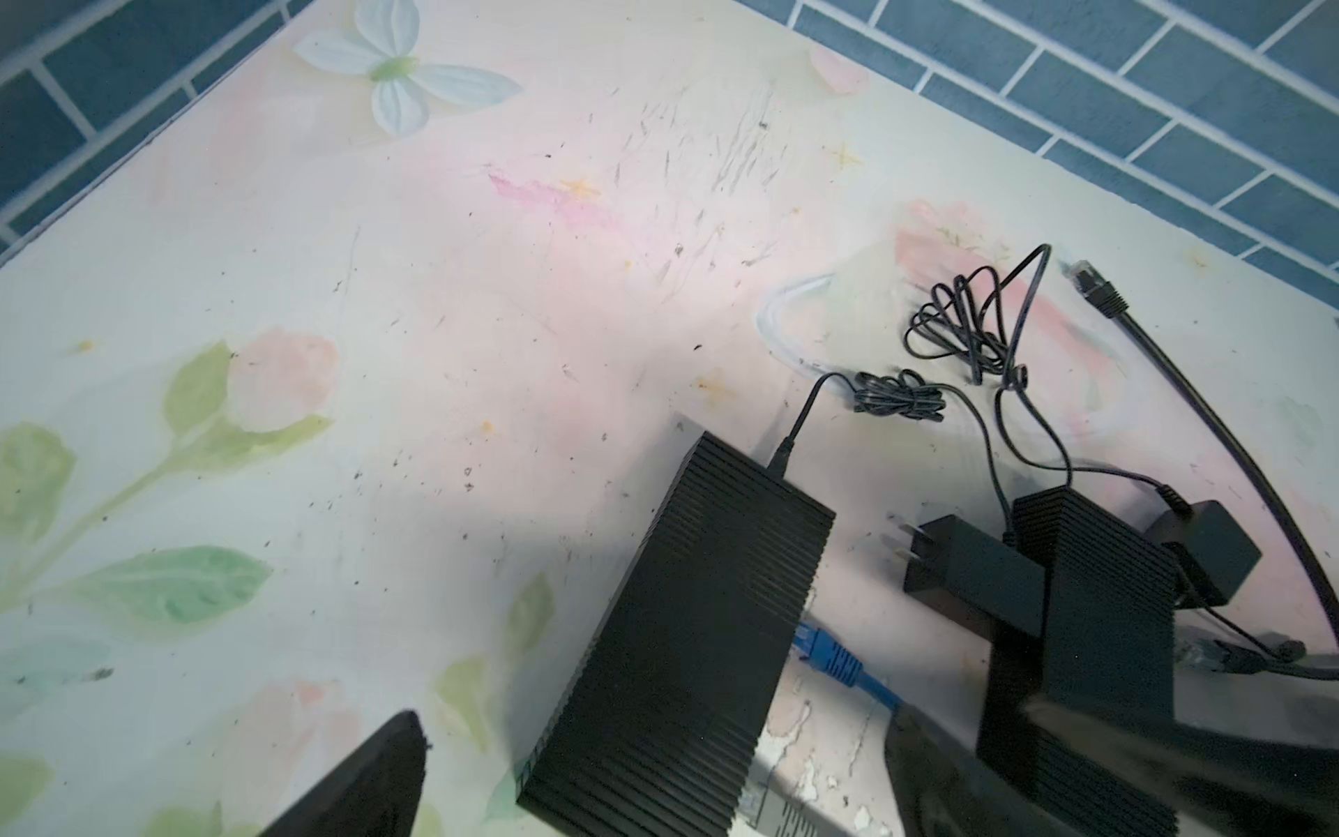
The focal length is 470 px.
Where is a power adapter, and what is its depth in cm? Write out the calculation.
Location: (969, 577)
Opposite edges: (952, 619), (998, 539)
Apparent size = √((998 − 952)² + (619 − 539)²) = 92 px
Real size ≈ 4.0 cm
Depth = focal length × real size / apparent size = 470 × 4.0 / 92 = 20.4 cm
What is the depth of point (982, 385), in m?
0.29
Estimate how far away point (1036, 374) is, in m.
0.30
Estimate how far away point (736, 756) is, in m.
0.16
